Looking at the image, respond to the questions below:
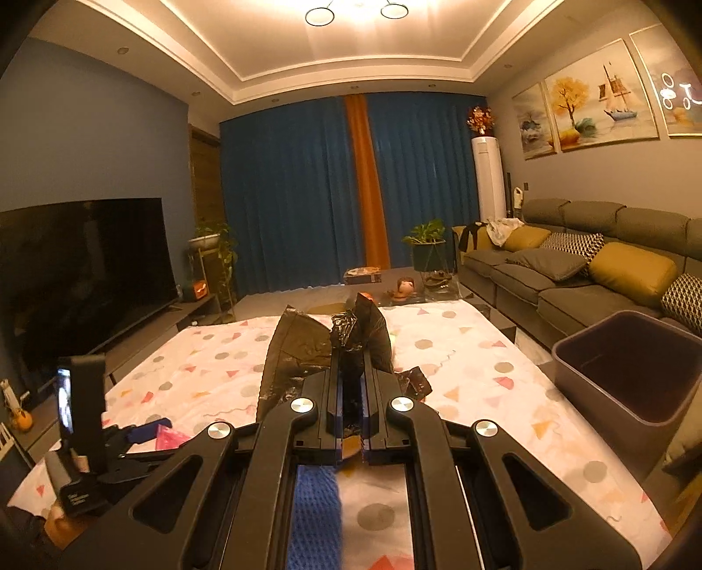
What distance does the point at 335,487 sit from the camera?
19.9cm

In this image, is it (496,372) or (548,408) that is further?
(496,372)

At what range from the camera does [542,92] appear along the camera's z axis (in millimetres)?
1611

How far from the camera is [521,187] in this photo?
2.588 m

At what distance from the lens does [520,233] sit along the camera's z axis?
208.9 centimetres

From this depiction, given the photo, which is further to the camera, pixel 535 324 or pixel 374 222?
pixel 374 222

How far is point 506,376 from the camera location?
32.6cm

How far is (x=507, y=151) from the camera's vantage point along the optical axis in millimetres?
2628

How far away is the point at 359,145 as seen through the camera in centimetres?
293.2

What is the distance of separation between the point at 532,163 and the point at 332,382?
323.5 centimetres

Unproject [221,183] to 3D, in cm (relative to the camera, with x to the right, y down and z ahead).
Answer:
(-164.4, -133.3, 304.2)

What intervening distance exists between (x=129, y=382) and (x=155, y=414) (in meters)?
0.166

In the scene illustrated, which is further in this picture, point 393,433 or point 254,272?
point 254,272

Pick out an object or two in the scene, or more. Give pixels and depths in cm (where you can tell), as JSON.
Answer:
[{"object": "grey bin", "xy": [632, 373]}, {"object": "black bag", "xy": [307, 351], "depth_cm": 12.9}]

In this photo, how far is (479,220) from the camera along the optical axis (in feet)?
10.145

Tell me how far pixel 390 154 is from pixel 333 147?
687 millimetres

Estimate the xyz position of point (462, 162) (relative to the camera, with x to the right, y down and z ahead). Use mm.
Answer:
(1418, -1555, 2937)

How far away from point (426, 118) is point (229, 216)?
2.784 metres
